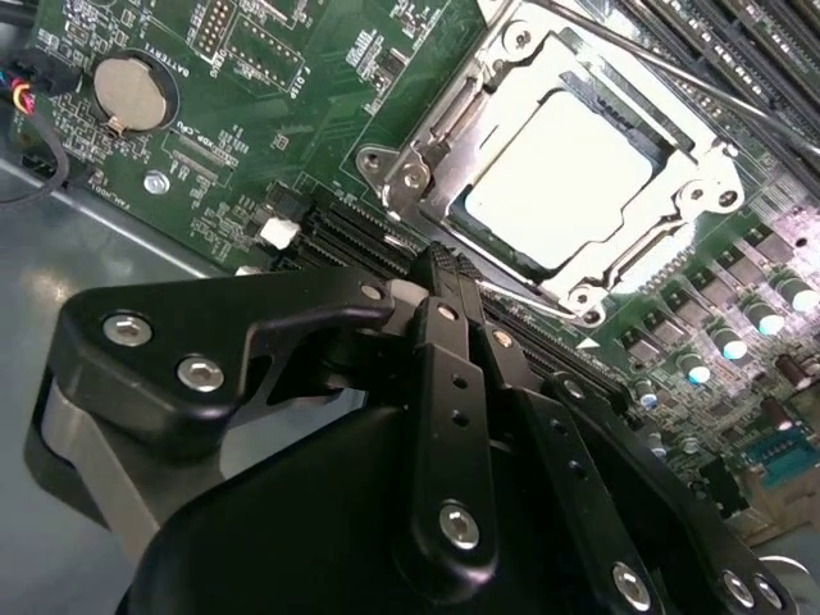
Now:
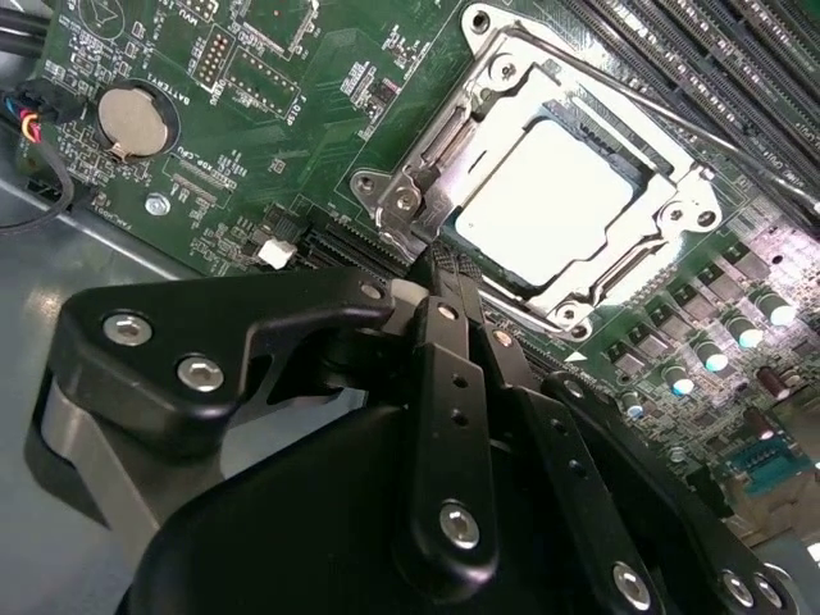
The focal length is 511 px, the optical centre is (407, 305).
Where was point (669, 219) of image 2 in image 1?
[689, 199]
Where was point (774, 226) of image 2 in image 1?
[799, 206]
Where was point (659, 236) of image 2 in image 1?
[677, 217]
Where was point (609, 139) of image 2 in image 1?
[627, 112]
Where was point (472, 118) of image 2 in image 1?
[483, 90]
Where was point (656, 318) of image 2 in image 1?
[672, 303]
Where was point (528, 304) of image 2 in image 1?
[540, 288]
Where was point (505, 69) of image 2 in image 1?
[519, 38]
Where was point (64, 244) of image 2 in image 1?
[60, 222]
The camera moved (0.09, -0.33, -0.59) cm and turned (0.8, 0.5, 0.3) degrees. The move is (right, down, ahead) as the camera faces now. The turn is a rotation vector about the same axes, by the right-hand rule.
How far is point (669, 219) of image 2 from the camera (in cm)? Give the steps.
Same point in image 1: (689, 199)
Lens distortion: small
With the camera's turn undone = (689, 199) rotated by (-0.8, -0.5, -0.3) degrees = (682, 205)
Shift in y = 205 - 219 = -14 px
Pixels from centre = 205 - 305 = -100 px
Depth = (focal length · move down - pixels from centre · move ahead) / shift = (511 · (-0.33) - (-100) · (-0.59)) / (-14) = (-168.63 - 59) / (-14) = -227.63 / (-14) = 16.3 cm
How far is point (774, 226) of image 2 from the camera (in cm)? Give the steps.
Same point in image 1: (799, 206)
Lens distortion: small
With the camera's turn undone = (799, 206) rotated by (-0.8, -0.5, -0.3) degrees = (790, 212)
Shift in x = 790 - 774 = 16 px
Pixels from centre = 790 - 407 = 383 px
Depth = (focal length · move right - pixels from centre · move ahead) / shift = (511 · 0.09 - 383 · (-0.59)) / 16 = (45.99 - (-225.97)) / 16 = 271.96 / 16 = 17.0 cm
